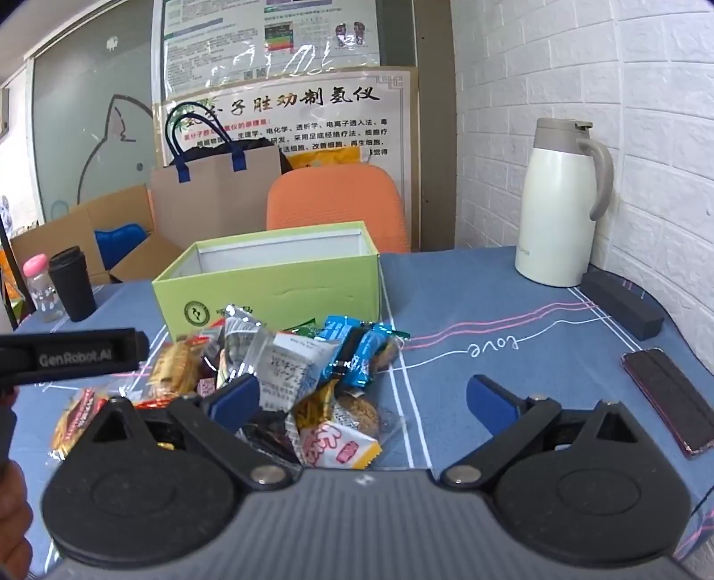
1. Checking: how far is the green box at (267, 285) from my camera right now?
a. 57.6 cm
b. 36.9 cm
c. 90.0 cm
b
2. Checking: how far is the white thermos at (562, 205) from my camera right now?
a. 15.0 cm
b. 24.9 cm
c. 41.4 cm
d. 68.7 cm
c
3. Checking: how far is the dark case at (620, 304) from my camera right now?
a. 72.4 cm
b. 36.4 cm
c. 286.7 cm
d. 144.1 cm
b
